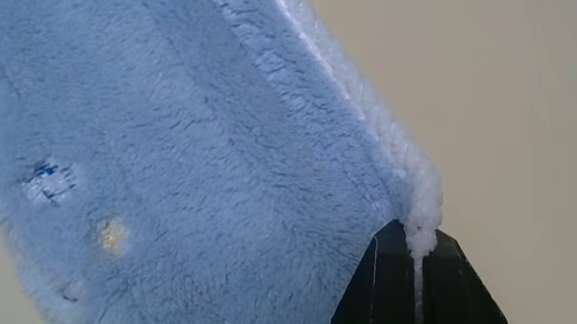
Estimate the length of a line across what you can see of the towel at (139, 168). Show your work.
Physical size: about 10.6 cm
Opposite edges: (6, 241), (346, 58)
Size in the image = sqrt((346 - 6)^2 + (241 - 58)^2) = 386 px
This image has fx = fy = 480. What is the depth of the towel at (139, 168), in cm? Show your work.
Depth = focal length * physical size / size in the image = 480 * 10.6 / 386 = 13.2 cm
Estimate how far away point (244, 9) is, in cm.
14.3
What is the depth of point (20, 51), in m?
0.13
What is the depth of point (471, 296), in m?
0.09
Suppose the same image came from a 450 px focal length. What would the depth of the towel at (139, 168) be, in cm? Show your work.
Depth = focal length * physical size / size in the image = 450 * 10.6 / 386 = 12.4 cm
